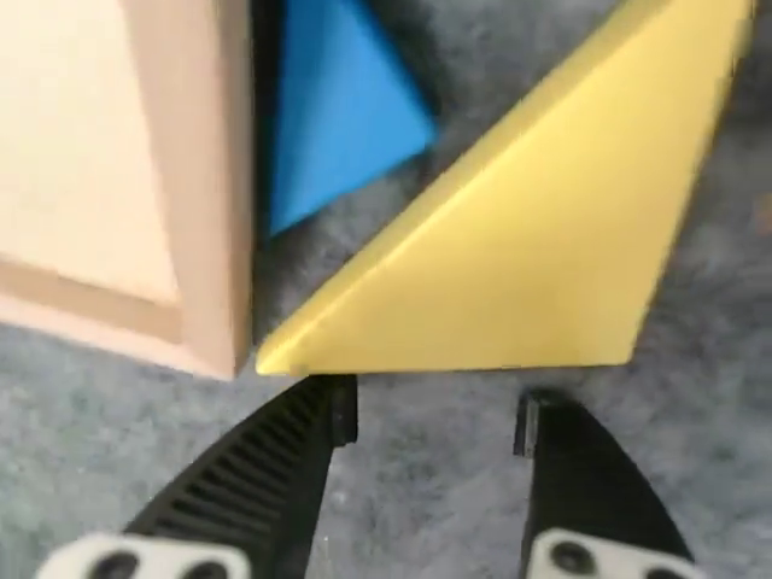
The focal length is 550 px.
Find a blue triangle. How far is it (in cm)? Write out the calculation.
Pixel: (327, 109)
Endpoints: (275, 116), (431, 121)
Size in pixels = √((431 - 275)² + (121 - 116)²) = 156 px
Physical size ≈ 2.7 cm
Distance from the camera = focal length · physical size / size in pixels = 550 · 2.7 / 156 = 9.5 cm
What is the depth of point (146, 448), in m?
0.16
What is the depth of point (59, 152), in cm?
11.0
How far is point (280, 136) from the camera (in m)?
0.10
